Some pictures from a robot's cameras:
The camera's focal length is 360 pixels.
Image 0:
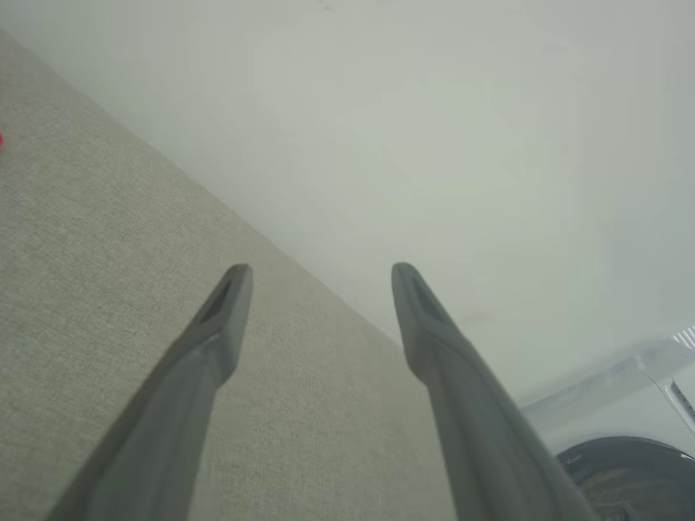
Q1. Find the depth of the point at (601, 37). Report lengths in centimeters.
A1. 54.4cm

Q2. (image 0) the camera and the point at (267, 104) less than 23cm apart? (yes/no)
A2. no

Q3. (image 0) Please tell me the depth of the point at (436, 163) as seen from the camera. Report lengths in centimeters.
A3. 62.9cm

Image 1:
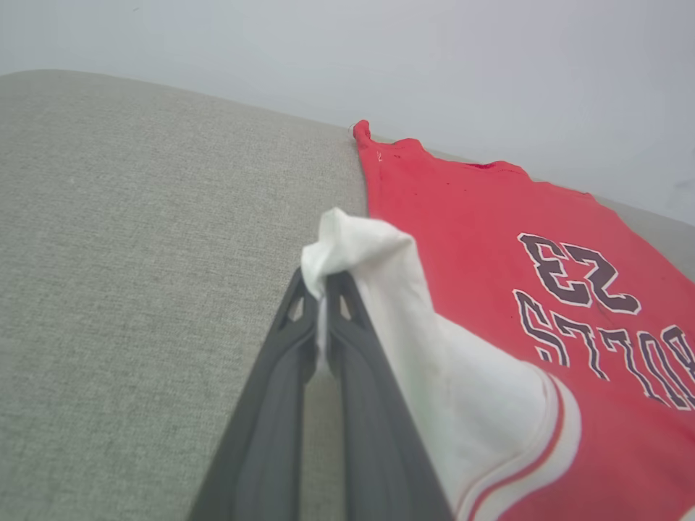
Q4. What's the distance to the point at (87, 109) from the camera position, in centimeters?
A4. 30.0cm

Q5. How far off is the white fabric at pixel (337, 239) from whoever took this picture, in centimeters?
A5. 8.6cm

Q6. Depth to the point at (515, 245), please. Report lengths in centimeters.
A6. 31.2cm

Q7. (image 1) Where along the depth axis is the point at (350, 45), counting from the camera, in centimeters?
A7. 53.3cm

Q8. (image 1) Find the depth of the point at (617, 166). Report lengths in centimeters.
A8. 68.4cm

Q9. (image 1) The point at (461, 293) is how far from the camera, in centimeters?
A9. 24.3cm

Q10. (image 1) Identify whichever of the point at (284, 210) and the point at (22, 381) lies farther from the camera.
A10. the point at (284, 210)

